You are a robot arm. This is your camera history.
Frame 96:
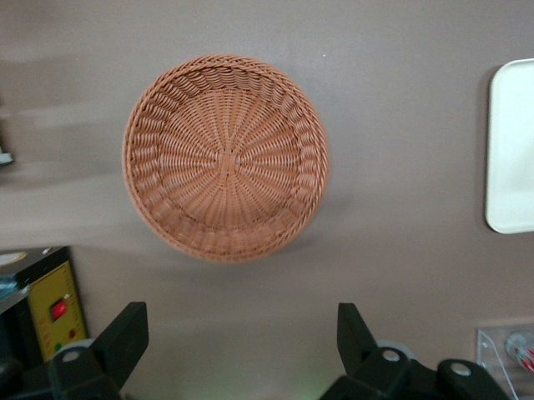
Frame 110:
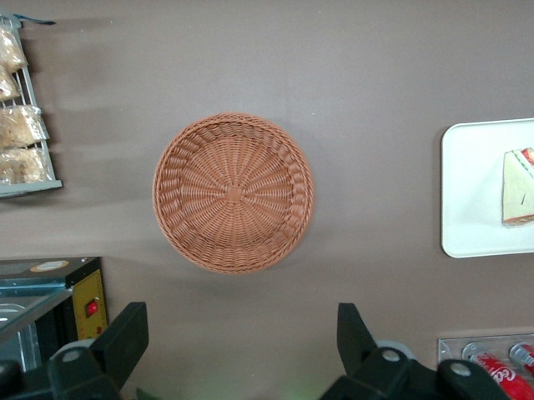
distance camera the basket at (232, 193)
around 63.1 cm
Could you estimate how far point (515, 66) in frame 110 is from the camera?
around 60.2 cm
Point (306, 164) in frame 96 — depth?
around 48.2 cm
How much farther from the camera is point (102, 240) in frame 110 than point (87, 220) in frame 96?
12.1 cm
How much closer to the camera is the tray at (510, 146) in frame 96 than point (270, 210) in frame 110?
13.4 cm
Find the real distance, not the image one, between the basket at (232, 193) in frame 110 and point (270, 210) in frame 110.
around 8.1 cm
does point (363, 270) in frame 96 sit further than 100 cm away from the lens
no
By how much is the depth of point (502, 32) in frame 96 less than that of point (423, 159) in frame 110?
15.9 cm
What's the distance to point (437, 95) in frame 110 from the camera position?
around 61.0 cm
